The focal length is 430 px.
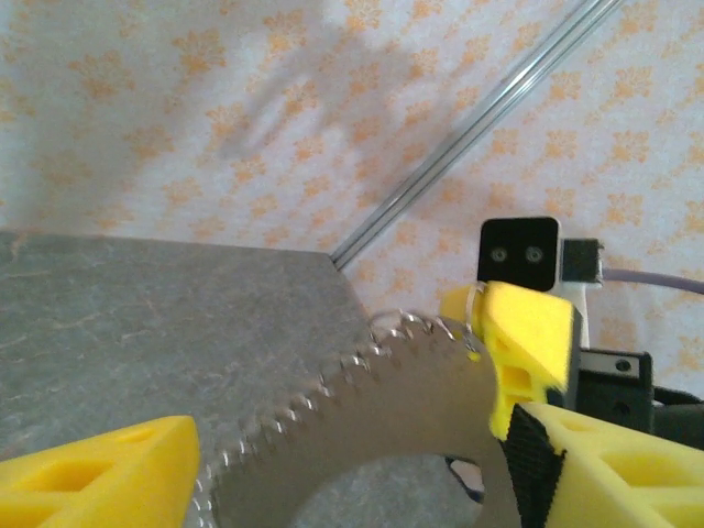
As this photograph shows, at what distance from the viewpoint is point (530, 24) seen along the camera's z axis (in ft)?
2.100

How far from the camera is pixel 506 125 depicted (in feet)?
2.456

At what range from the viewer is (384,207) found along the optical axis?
87.0 centimetres

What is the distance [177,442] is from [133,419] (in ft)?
1.414

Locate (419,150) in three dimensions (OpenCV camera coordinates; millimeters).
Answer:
(131, -207, 777)

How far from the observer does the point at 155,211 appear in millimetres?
589

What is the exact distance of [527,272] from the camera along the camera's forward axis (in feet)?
0.739

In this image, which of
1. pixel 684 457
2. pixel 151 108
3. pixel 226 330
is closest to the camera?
pixel 684 457

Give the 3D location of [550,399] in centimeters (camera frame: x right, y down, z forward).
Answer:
(6.8, 4.5, 14.3)

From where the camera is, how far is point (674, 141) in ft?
1.978

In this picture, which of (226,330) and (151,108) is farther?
(226,330)

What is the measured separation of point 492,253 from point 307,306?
560 millimetres

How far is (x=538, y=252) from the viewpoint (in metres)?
0.224

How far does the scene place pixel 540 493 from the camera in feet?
0.252

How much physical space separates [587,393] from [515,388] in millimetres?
62

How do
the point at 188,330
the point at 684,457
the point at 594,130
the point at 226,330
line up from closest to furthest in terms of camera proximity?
the point at 684,457, the point at 188,330, the point at 226,330, the point at 594,130

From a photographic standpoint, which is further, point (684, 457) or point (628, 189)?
point (628, 189)

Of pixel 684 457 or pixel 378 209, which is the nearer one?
pixel 684 457

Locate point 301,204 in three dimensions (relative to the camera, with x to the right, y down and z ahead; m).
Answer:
(-0.077, -0.105, 0.743)

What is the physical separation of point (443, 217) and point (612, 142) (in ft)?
0.958

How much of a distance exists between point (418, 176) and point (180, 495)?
0.792 m

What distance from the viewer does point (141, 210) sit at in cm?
57.4

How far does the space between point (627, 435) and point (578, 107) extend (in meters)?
0.741
